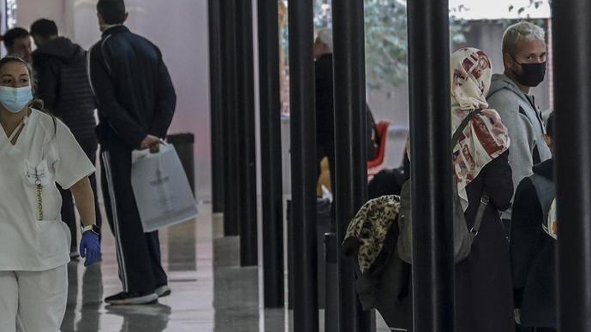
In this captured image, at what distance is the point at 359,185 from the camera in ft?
39.0

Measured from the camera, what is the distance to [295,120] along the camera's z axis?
15.6m

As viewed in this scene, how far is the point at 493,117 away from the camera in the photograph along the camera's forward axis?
10127 millimetres

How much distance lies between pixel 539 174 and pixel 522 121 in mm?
837

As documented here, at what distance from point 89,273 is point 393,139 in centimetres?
1596

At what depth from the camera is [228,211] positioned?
90.5ft

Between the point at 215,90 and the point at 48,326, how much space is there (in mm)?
20386

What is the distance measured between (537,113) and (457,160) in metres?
1.32

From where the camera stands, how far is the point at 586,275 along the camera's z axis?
632cm

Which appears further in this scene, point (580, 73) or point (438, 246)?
point (438, 246)

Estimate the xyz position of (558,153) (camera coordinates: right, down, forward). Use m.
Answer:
(0.55, -0.03, 6.43)

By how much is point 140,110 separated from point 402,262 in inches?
354

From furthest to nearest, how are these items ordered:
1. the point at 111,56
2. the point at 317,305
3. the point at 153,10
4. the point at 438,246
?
the point at 153,10
the point at 111,56
the point at 317,305
the point at 438,246

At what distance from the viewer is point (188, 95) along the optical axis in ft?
115

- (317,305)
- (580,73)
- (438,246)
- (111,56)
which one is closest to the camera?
(580,73)

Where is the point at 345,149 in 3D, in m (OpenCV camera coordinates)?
(0.20, -0.07, 11.99)

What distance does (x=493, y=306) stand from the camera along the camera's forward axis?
10.2 meters

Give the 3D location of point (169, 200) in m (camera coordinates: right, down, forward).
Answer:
(-0.78, 0.21, 18.96)

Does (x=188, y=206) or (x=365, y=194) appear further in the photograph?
(x=188, y=206)

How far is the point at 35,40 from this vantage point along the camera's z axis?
75.2 ft

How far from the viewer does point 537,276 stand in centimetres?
1038

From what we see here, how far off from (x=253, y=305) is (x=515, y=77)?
807 centimetres

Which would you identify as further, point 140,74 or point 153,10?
point 153,10
